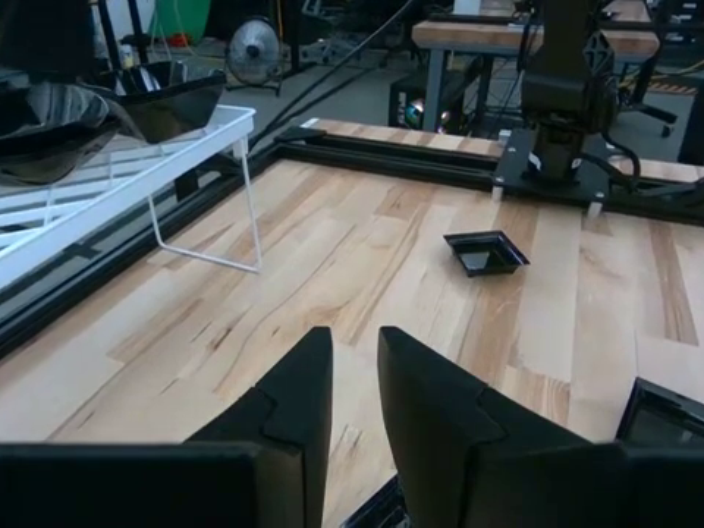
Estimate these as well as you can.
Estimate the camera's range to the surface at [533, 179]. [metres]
0.583
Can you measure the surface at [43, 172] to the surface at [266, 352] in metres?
0.198
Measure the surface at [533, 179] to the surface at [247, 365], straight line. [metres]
0.411
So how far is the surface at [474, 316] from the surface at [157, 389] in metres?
0.261
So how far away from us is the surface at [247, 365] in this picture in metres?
0.358
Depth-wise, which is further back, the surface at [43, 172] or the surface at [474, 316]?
surface at [474, 316]
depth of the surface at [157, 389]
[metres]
0.336
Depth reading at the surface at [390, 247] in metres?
0.501
